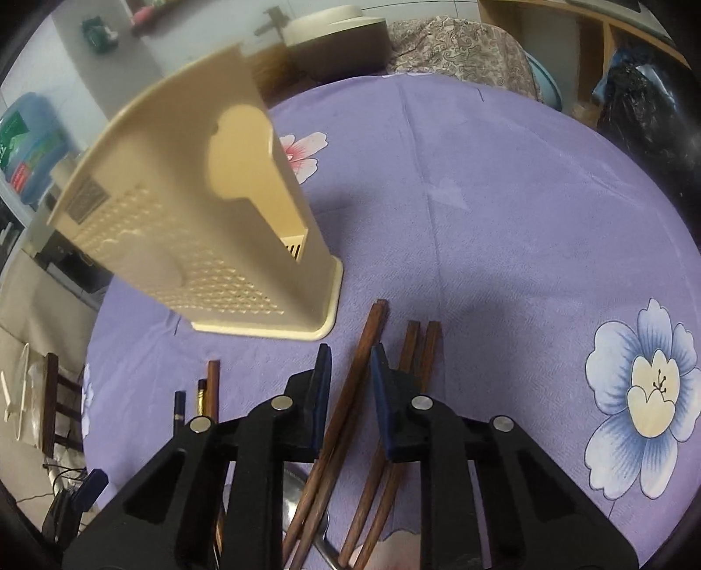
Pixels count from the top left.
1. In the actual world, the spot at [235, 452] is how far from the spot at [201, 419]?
The vector from the spot at [235, 452] to the spot at [201, 419] has a length of 0.6 inches.
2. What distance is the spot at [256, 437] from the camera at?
Measured from the camera, the spot at [256, 437] is 2.5 inches away.
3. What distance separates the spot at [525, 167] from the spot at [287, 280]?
The straight-line distance between the spot at [525, 167] and the spot at [287, 280] is 8.9 inches.
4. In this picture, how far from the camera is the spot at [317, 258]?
The range from the camera to the spot at [317, 258] is 5.8 inches.
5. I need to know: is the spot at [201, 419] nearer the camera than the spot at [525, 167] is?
yes
